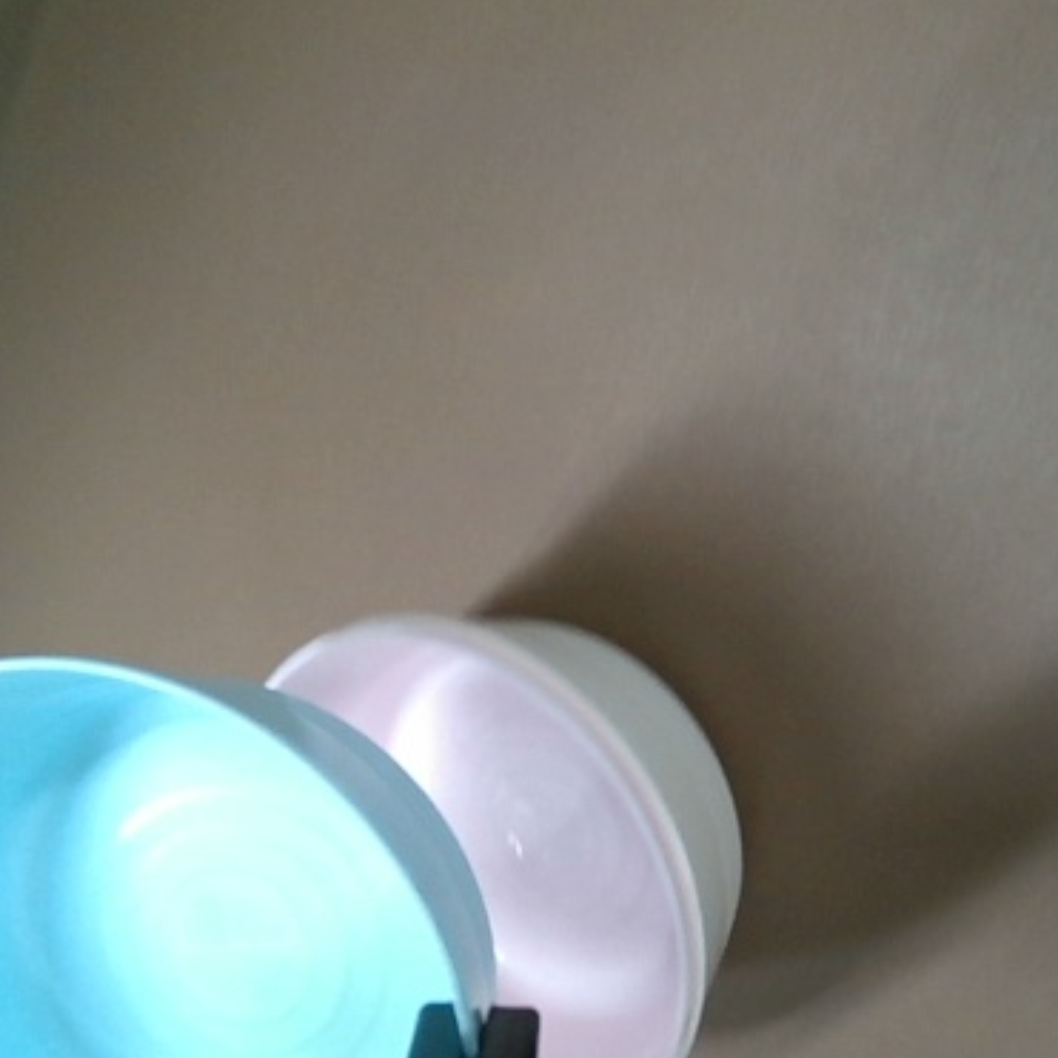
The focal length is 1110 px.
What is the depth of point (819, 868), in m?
0.242
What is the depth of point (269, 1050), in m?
0.199
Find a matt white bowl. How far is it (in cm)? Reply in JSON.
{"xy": [677, 768], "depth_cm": 22.1}
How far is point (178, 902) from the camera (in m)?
0.197
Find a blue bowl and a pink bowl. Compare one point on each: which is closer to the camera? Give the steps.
Blue bowl: pixel (67, 956), depth ≈ 19.9 cm
Pink bowl: pixel (551, 839), depth ≈ 25.4 cm
Compare the depths: 19.9 < 25.4
Closer: blue bowl
